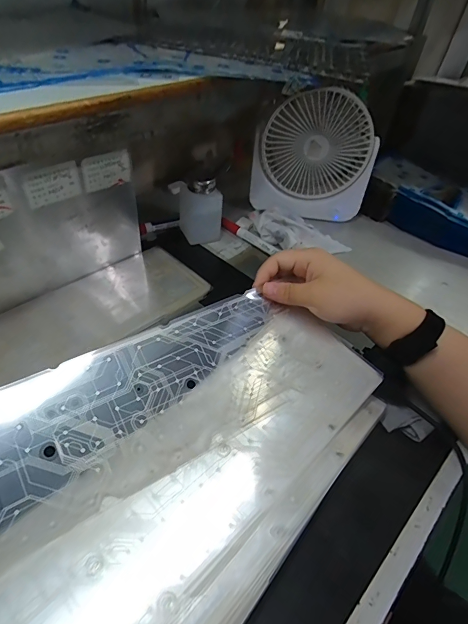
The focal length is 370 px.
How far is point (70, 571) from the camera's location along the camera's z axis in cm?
26.0

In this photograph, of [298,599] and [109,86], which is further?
[109,86]

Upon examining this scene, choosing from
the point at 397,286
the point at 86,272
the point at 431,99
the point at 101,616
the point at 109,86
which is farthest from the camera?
the point at 431,99

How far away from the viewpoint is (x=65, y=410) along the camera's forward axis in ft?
1.004

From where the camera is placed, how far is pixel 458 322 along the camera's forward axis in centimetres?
53.5

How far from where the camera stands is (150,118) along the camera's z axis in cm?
33.0

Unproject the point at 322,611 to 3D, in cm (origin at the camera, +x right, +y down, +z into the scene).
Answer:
(6.6, 22.2, 27.5)

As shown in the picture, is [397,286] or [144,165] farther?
[144,165]

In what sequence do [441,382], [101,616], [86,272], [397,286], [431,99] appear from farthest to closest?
[431,99] → [397,286] → [86,272] → [441,382] → [101,616]

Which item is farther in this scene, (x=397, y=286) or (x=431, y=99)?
(x=431, y=99)

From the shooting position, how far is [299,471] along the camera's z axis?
324 mm

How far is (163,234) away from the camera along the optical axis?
60.6cm

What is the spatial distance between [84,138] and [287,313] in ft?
0.820

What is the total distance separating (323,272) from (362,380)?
11.6 centimetres

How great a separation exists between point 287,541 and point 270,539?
0.044ft

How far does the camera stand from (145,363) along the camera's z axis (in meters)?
0.339

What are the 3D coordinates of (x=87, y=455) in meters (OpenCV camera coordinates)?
(-0.118, 0.115, 0.298)

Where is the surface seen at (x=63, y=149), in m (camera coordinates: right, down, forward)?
(-0.133, -0.127, 0.291)

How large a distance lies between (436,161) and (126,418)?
31.14 inches

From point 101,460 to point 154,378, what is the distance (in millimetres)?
78

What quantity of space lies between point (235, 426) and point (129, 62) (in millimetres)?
349

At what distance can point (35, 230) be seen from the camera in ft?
1.386

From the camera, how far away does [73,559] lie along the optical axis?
0.868ft
